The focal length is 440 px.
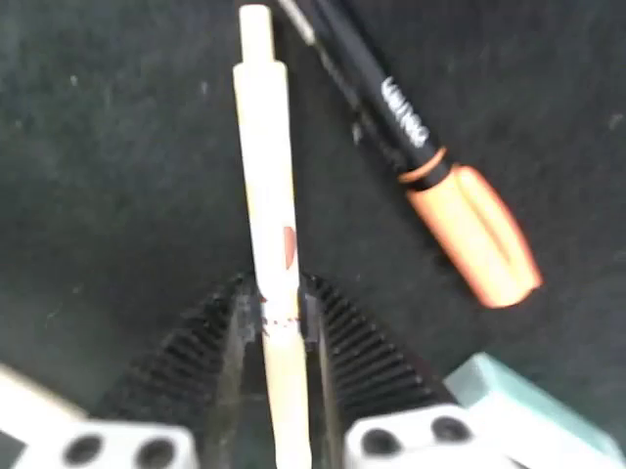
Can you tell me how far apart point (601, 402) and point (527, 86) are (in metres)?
0.108

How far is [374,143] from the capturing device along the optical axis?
107mm

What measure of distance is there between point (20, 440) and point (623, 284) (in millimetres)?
200

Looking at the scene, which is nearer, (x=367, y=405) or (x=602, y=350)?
(x=367, y=405)

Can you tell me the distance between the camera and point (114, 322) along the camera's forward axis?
132 mm

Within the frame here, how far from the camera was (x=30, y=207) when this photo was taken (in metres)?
0.116

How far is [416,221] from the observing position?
0.381 feet

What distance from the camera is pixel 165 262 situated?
0.123 metres

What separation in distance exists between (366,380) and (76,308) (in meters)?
0.089

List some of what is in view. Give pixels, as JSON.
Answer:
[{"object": "cream pen", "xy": [266, 176]}]

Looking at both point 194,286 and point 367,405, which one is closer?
point 367,405

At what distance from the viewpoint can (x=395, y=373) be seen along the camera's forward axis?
0.092 metres

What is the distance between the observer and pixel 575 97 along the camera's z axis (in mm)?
103

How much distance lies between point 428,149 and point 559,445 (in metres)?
0.101

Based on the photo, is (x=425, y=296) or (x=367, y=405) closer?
(x=367, y=405)

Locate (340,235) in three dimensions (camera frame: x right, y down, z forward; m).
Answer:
(0.009, 0.001, 0.118)

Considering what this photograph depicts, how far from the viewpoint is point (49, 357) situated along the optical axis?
0.138m

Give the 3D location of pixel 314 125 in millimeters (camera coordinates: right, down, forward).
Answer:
(2, -25, 106)
